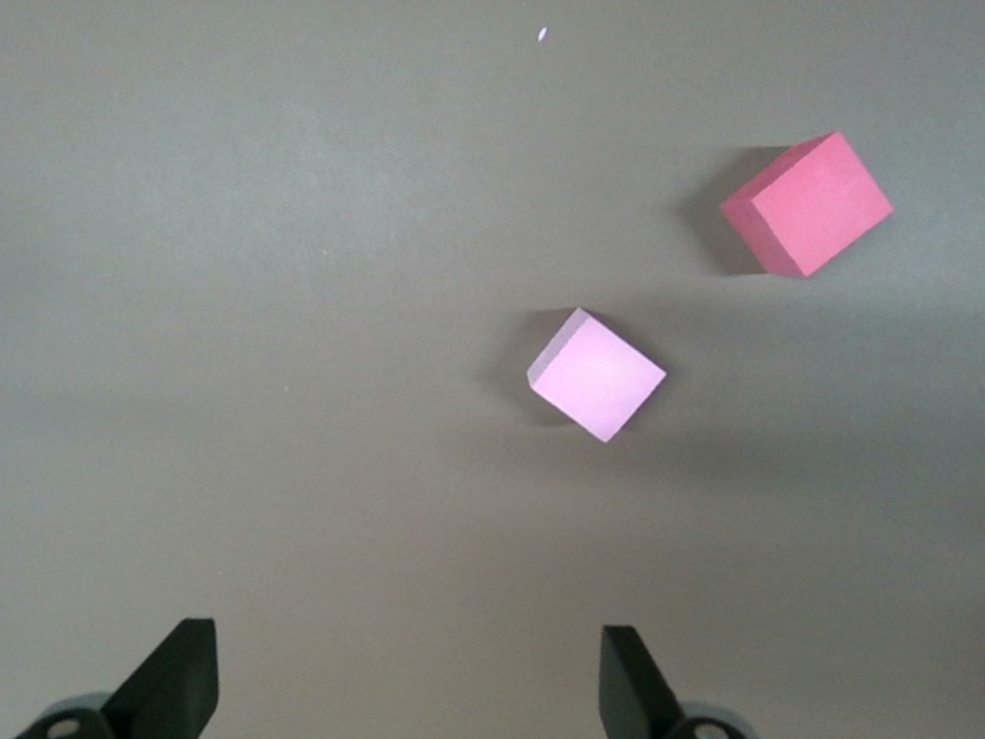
**Find the left/right offset of the pink block located at (x=813, y=201) relative to the tips of the gripper.**
0.226 m right.

**Camera frame question: should the TCP go up or down to point at the pink block located at (x=813, y=201)?**
Up.

**What is the projected distance from the fingertips to the pink block located at (x=813, y=201) along the approach direction?**
0.238 m.

